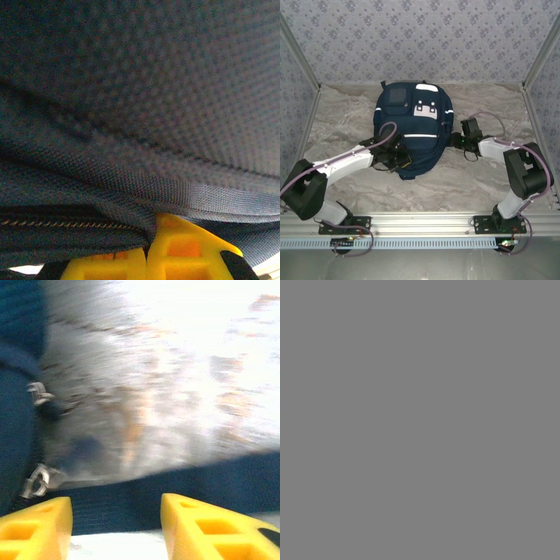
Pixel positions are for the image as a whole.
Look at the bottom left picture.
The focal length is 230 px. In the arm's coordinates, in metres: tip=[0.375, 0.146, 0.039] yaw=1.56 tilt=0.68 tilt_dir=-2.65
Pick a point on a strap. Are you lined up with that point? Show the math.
Strap: at (188, 481)
Where the gripper would land if lowered vertically: (132, 496)
Error right in the picture: about 0.028 m
Error up in the picture: about 0.008 m
Picture right, in the arm's axes = (cos(yaw), sin(yaw)) = (cos(1.56), sin(1.56)) = (0.011, 1.000)
Picture up, in the arm's axes = (-sin(yaw), cos(yaw)) = (-1.000, 0.011)
Move = error right * picture right + error up * picture up = 0.028 * (0.011, 1.000) + 0.008 * (-1.000, 0.011) = (-0.008, 0.028) m
New position = tip + move = (0.375, 0.146) + (-0.008, 0.028) = (0.367, 0.174) m
Distance to move = sqrt((-0.008)^2 + 0.028^2) = 0.029 m
Lined up (within 0.02 m)? 0.029 >= 0.02, so no
